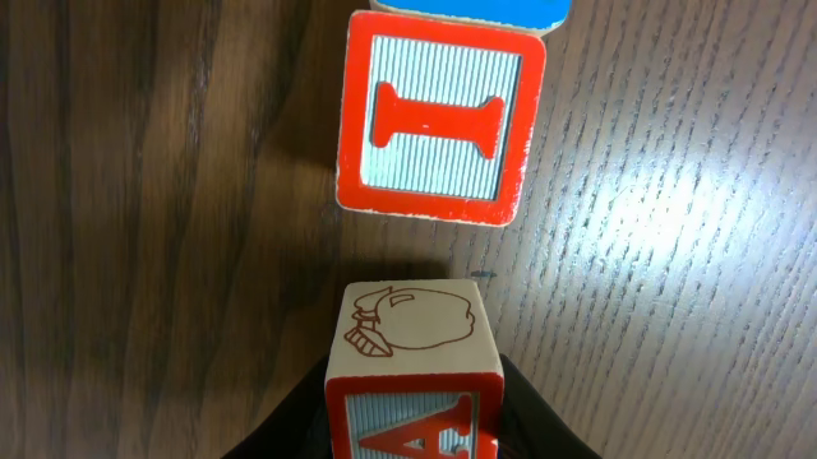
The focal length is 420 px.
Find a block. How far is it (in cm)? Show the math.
Location: (415, 380)
Endpoints: (327, 369), (501, 369)
Span in the image = 501 − 327 = 174 px
Physical span ≈ 3.0 cm
Depth = focal length × physical span ÷ span in the image = 420 × 3.0 ÷ 174 = 7.2 cm
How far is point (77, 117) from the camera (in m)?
0.090
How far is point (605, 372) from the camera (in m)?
0.113
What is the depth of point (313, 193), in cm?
9.6
